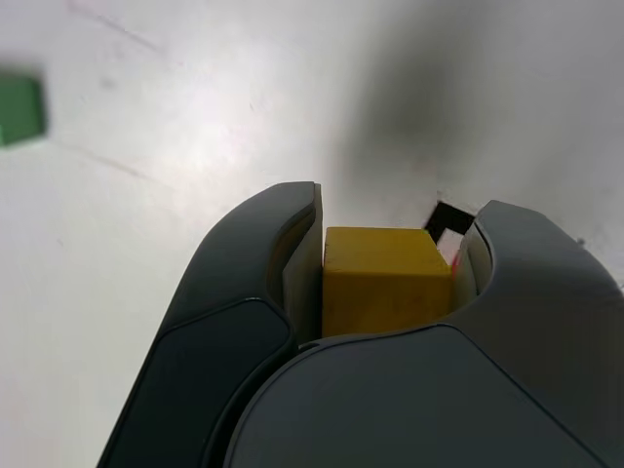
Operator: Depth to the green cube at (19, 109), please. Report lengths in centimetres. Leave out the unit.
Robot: 26.1
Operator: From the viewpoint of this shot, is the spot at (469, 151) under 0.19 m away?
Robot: no
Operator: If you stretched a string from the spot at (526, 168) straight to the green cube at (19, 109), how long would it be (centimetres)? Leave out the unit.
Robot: 36.8
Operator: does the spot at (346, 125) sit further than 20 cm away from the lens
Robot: yes
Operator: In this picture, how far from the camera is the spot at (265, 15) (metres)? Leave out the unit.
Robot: 0.243
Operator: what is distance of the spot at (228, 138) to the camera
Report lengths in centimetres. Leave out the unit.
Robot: 27.3
